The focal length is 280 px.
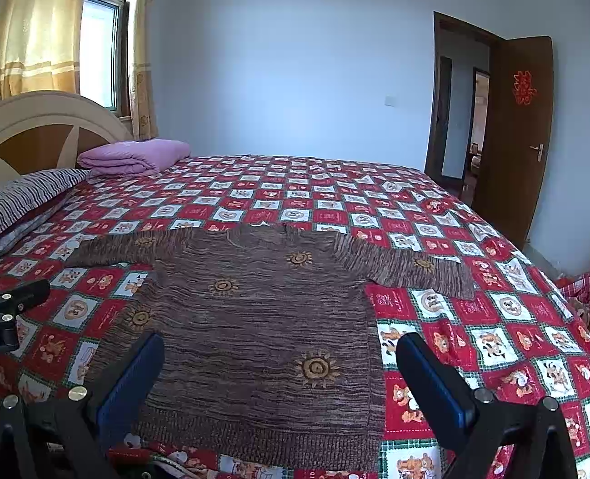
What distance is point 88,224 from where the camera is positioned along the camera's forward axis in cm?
68.6

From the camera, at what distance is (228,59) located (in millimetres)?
1986

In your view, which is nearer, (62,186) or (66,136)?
(62,186)

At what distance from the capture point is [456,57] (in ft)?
9.935

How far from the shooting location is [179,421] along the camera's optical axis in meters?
0.248

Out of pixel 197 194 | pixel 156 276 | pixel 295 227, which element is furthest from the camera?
pixel 197 194

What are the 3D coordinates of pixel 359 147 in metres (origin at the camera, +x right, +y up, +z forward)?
(0.574, 0.814, 2.329)

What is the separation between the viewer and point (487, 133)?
2.283 meters

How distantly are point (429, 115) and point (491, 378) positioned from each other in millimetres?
2503

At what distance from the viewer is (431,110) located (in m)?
2.160

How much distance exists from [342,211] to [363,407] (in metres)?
0.593

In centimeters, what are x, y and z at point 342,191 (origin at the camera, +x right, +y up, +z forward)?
(17.4, 17.5, 99.6)

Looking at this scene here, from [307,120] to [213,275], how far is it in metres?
2.066

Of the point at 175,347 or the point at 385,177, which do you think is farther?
the point at 385,177

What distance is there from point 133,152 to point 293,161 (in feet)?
2.742

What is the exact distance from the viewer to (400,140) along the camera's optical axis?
7.529 feet

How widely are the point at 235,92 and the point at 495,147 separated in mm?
2530

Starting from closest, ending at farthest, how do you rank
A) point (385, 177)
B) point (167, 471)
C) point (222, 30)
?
point (167, 471) → point (385, 177) → point (222, 30)

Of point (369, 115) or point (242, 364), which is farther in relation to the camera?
point (369, 115)

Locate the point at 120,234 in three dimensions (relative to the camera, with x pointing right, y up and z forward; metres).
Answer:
(-0.460, 0.019, 0.638)

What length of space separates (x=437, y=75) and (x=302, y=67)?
49.06 inches

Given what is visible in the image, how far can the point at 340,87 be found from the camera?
211.6 centimetres

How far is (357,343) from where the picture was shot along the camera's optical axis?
361 millimetres
